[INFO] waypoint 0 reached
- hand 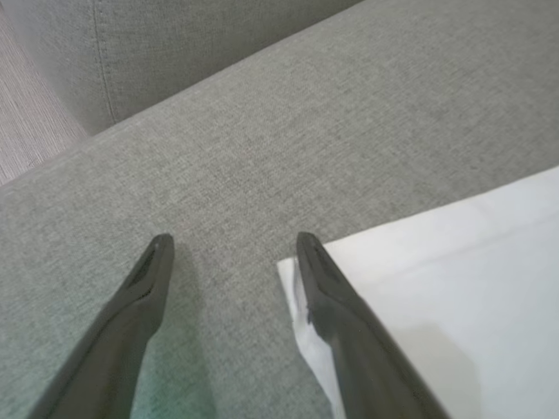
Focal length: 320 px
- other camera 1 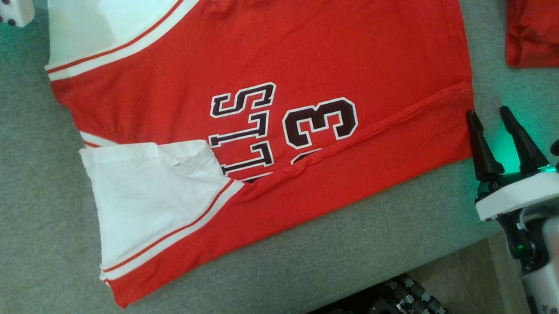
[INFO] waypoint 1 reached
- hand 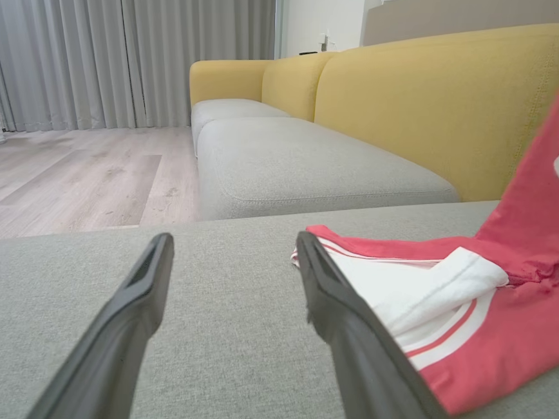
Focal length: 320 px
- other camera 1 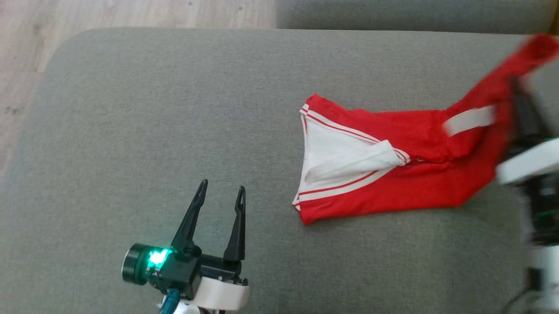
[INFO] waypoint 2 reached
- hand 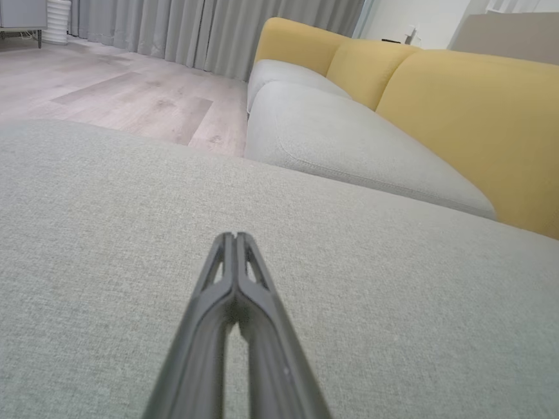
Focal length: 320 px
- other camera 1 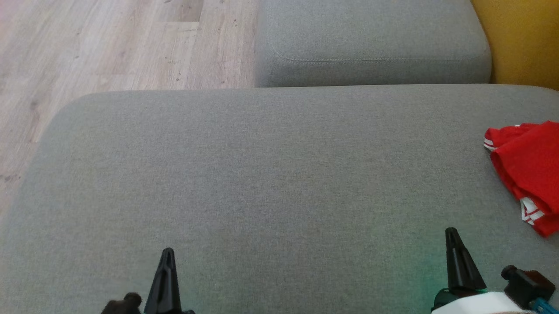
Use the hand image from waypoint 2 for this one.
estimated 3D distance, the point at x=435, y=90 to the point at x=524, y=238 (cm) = 86.4
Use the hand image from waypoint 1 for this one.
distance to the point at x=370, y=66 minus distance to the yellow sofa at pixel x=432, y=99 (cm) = 28.7
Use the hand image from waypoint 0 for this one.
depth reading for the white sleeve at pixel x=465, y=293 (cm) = 11.4
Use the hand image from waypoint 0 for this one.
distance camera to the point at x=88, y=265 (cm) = 9.7
